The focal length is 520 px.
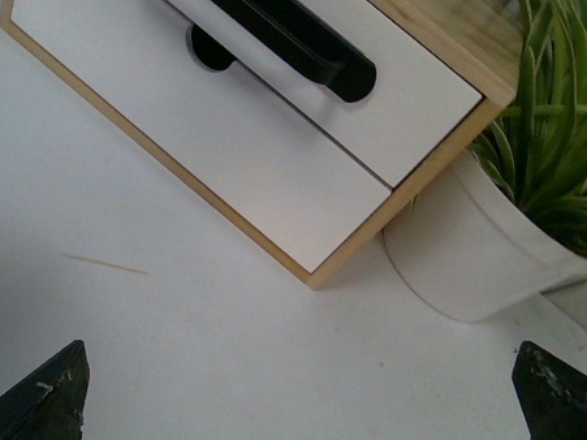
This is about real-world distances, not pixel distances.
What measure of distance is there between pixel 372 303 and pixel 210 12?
0.27 meters

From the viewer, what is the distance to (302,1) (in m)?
0.32

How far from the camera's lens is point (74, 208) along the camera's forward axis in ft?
1.14

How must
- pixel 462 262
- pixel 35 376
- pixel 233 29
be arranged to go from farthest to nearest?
1. pixel 462 262
2. pixel 233 29
3. pixel 35 376

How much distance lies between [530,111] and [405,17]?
19.5cm

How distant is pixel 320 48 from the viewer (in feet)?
1.04

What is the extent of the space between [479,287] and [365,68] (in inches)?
9.78

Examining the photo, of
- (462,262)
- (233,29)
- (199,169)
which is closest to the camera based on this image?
(233,29)

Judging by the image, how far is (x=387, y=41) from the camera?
1.025ft

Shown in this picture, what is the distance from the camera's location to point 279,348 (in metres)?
0.37

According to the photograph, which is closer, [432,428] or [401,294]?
[432,428]

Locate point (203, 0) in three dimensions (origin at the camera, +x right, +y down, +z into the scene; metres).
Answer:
(-0.059, -0.144, 0.340)

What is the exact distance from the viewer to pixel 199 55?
36.7cm

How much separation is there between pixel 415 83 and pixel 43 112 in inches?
10.86

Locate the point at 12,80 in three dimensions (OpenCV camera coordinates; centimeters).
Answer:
(-22.2, -11.1, 39.4)

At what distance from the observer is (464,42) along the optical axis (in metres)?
0.32

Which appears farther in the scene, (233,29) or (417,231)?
(417,231)

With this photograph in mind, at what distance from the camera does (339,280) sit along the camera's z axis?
456mm

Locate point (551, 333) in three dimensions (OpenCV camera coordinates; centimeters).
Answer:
(29.0, 12.9, 60.3)

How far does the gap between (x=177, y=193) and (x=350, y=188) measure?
0.14m

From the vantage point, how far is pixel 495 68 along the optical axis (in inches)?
12.32

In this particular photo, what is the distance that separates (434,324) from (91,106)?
1.192ft

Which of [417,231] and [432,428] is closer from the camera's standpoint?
[432,428]
